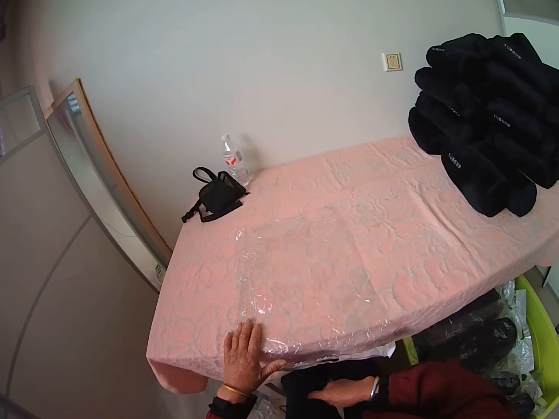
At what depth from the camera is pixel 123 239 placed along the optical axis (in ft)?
4.510

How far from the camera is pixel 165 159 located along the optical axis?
1603mm

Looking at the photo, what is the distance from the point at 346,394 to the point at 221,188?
32.09 inches

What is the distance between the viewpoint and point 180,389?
49.5cm

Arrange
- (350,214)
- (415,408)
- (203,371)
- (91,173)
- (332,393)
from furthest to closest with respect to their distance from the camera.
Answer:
1. (91,173)
2. (350,214)
3. (203,371)
4. (332,393)
5. (415,408)

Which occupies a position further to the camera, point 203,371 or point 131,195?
point 131,195

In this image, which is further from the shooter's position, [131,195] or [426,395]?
[131,195]

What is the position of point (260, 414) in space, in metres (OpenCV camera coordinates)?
(-0.103, 0.915, 0.777)

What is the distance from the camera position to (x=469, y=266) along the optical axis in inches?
15.63

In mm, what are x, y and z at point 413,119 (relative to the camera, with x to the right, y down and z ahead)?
(571, -395, 860)

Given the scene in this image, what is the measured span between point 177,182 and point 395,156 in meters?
1.443

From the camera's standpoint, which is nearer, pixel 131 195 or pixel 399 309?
pixel 399 309

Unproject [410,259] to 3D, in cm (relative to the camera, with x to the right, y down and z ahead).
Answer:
(29.7, 11.3, 47.8)

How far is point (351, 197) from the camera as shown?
72.2 cm

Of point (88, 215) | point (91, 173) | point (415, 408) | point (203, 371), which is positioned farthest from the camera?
point (91, 173)

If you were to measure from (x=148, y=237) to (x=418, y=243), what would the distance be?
123.0cm

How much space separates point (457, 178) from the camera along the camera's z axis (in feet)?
1.875

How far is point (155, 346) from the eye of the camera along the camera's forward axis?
1.497ft

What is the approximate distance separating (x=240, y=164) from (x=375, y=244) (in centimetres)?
61.4

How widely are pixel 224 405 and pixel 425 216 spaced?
0.645m

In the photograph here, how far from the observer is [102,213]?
115.5 cm

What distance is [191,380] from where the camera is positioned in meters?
0.524

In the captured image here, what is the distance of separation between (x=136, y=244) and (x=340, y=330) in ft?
5.187
